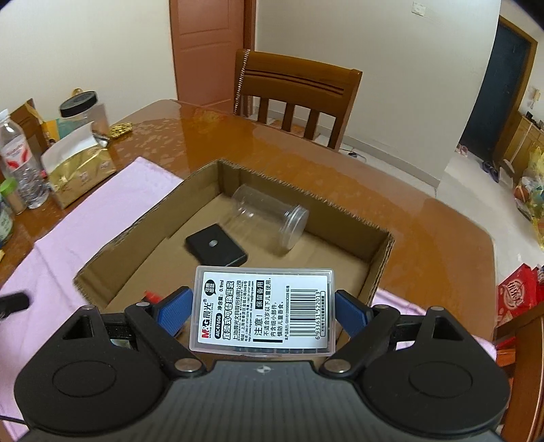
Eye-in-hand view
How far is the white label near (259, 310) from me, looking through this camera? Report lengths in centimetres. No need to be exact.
13 cm
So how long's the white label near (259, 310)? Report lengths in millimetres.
70 mm
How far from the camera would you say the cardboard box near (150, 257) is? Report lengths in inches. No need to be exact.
12 in
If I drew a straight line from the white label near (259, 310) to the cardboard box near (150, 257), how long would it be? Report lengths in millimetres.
217 mm
